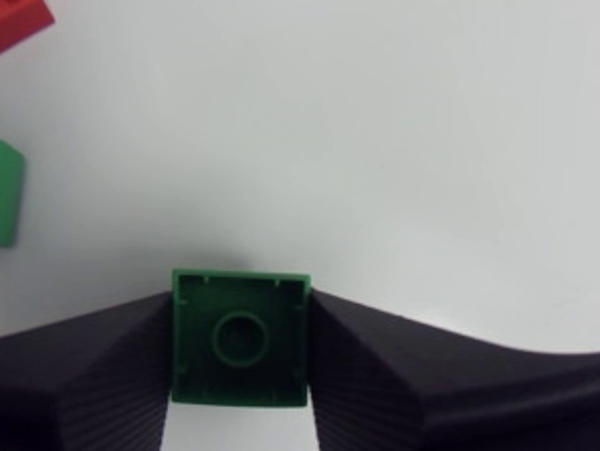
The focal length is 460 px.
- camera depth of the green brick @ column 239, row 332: 100 mm
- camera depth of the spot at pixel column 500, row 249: 159 mm
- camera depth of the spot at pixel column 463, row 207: 158 mm
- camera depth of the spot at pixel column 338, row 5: 162 mm
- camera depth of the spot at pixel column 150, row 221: 139 mm
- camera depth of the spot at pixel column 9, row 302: 128 mm
